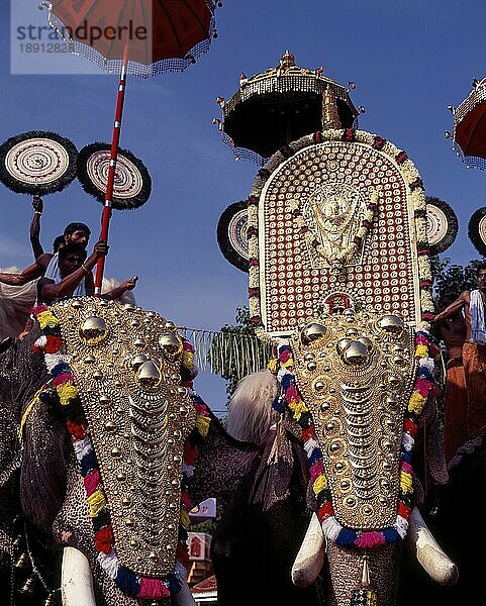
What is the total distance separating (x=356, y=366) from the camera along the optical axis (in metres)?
4.38

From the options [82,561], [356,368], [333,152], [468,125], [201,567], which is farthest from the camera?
[201,567]

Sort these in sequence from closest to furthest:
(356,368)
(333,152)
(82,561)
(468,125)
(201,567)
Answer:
1. (82,561)
2. (356,368)
3. (333,152)
4. (468,125)
5. (201,567)

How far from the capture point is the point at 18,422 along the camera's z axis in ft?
14.5

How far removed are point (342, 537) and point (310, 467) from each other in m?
0.42

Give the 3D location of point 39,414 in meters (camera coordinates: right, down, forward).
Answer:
(-0.78, 0.43, 3.94)

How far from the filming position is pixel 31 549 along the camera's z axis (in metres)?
4.27

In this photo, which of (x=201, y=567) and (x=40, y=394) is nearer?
(x=40, y=394)

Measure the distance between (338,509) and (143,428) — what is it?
87 cm

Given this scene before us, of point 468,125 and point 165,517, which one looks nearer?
point 165,517

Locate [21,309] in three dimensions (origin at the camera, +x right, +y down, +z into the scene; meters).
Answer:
(-1.24, 0.04, 5.73)

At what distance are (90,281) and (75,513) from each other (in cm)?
212

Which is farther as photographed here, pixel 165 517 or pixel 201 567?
pixel 201 567

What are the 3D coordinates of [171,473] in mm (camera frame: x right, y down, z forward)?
(-267, 635, 3805)

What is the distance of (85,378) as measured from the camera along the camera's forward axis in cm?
397

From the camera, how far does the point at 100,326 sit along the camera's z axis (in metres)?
4.11

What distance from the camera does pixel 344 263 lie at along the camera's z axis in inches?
213

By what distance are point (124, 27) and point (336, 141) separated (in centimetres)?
196

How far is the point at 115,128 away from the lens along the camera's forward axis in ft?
20.1

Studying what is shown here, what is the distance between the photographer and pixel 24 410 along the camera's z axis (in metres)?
4.31

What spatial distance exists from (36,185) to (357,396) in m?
2.49

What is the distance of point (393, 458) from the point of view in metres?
4.19

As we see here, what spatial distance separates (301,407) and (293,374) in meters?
0.21
